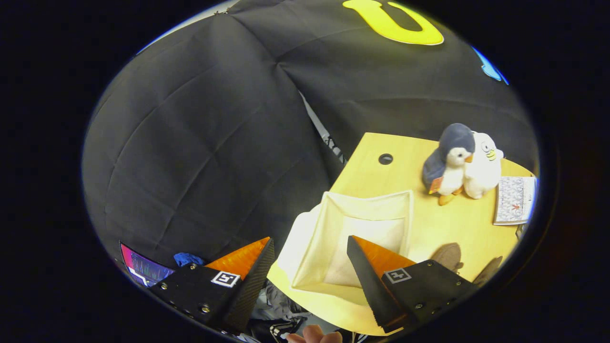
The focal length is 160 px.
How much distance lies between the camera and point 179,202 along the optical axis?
1.670ft

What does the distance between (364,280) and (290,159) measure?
79.4 centimetres

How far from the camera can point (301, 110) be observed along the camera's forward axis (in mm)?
767

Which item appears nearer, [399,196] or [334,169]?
[399,196]

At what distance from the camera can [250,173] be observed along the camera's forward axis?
731 mm

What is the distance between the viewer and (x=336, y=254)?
386 millimetres

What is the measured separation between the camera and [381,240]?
1.164 feet

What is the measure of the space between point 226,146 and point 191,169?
198 millimetres

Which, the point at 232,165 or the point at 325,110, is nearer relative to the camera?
the point at 232,165

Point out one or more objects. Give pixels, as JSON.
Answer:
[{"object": "lit screen", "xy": [143, 269]}, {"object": "white plush", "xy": [484, 166]}, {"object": "yellow wooden tabletop", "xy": [443, 224]}, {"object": "patterned booklet", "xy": [514, 199]}]

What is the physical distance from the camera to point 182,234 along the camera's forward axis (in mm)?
538

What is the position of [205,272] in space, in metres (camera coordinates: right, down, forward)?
(-0.064, 0.067, 0.061)

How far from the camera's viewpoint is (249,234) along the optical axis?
82.4 centimetres

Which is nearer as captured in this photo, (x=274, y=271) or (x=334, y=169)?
(x=274, y=271)

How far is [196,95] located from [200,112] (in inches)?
3.67

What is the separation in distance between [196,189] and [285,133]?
1.750 feet

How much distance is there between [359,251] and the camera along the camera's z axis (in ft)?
0.377

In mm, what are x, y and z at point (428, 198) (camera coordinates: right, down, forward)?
(345, 69, 357)
